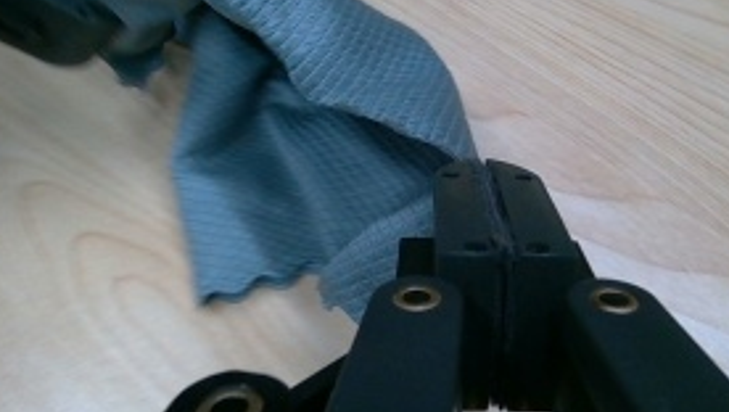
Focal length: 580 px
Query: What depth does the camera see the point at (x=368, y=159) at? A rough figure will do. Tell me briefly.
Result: About 168 mm from the camera.
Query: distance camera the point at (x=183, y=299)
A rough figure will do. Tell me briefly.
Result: Around 177 mm.
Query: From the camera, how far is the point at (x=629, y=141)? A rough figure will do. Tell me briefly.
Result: 189 mm from the camera.
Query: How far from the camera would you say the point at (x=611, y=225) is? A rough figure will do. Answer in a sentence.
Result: It's 175 mm away.
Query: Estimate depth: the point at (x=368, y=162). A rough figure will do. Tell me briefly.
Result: Close to 168 mm.
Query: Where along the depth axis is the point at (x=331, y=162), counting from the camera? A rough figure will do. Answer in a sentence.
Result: The point at (x=331, y=162) sits about 174 mm away.
